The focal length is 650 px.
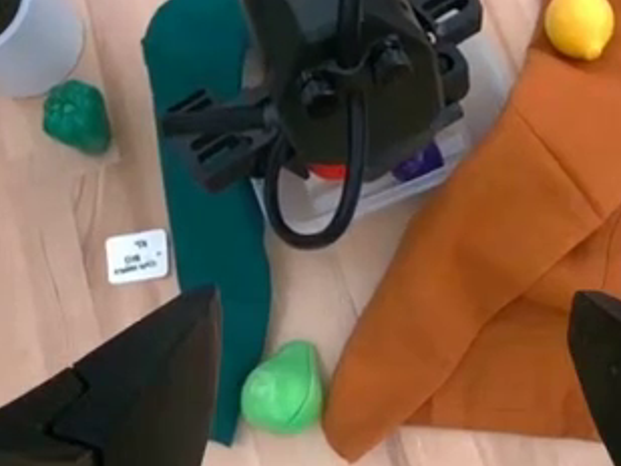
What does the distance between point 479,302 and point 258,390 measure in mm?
148

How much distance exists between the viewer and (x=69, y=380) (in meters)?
0.073

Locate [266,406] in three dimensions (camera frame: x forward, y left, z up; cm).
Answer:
(40.4, 2.7, -10.6)

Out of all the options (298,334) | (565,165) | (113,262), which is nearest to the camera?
(565,165)

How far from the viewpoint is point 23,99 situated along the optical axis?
0.540 meters

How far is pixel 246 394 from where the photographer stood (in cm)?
41.4

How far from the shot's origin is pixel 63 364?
1.590ft

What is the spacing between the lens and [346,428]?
411 millimetres

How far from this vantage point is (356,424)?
0.410 metres

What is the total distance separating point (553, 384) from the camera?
40.8 centimetres

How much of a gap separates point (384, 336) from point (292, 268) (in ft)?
0.288

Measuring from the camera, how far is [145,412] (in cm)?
7.2

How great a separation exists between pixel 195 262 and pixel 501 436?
230 millimetres

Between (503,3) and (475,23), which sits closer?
(475,23)

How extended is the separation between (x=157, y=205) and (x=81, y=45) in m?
0.161

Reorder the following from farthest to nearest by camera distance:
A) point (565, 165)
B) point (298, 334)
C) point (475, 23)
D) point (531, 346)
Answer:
point (298, 334) → point (531, 346) → point (565, 165) → point (475, 23)

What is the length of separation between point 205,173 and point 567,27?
26.7 centimetres

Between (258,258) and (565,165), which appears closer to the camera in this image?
(565,165)

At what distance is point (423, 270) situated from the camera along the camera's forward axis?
398 mm

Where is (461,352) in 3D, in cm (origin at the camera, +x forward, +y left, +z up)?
(41.3, -9.6, -7.5)

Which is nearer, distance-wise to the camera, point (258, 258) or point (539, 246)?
point (539, 246)

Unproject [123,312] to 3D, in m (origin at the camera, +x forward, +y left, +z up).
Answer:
(0.484, 0.136, -0.058)

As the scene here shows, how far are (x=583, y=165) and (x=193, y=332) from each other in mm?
349
